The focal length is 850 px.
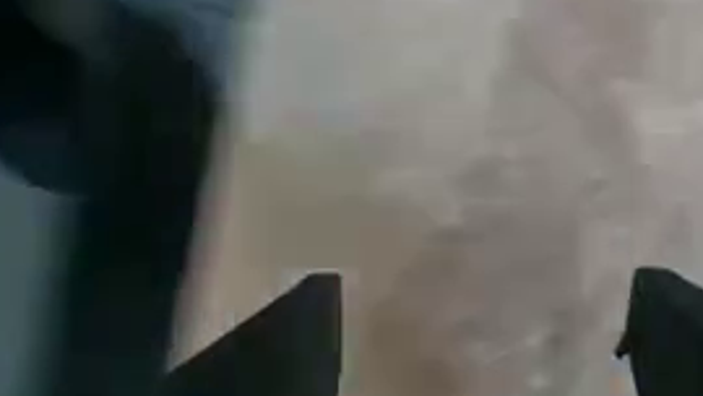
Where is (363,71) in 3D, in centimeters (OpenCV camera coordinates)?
(0.2, -1.7, 11.6)

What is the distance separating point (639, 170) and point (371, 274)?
0.137 feet

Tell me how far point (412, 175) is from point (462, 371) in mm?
30

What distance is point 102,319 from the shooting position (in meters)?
0.121

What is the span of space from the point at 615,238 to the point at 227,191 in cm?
5.6

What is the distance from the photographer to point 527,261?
4.80 inches

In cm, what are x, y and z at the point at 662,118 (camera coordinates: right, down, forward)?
(4.5, -1.2, 12.0)

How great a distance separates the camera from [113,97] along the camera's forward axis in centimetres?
11.5

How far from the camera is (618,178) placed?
121 millimetres

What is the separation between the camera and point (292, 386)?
0.077 m

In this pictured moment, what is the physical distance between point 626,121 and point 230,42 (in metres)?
0.057

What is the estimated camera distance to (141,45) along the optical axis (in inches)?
4.48

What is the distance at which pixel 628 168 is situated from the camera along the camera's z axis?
0.121 metres

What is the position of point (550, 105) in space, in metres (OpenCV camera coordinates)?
(0.028, -0.013, 0.118)

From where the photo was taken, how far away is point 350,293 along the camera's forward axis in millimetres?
121

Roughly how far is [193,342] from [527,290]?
0.158 ft

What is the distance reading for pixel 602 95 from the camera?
0.388 ft
